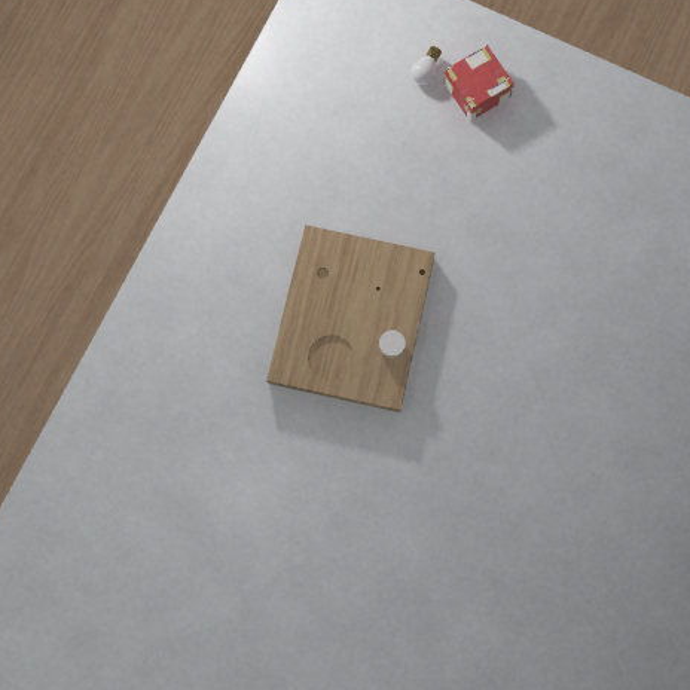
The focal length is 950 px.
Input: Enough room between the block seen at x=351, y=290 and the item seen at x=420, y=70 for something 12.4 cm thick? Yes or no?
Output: Yes.
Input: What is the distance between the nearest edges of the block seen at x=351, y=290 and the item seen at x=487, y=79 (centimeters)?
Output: 18.6
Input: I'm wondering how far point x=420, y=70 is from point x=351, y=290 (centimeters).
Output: 29.6
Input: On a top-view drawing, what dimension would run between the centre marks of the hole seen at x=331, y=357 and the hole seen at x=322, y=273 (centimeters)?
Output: 10.4
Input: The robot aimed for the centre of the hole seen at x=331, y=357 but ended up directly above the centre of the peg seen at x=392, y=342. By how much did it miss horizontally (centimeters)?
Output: 7.4
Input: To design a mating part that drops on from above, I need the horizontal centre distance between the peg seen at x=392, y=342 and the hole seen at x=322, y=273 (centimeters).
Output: 12.2
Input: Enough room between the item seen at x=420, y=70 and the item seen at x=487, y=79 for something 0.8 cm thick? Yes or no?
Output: Yes.
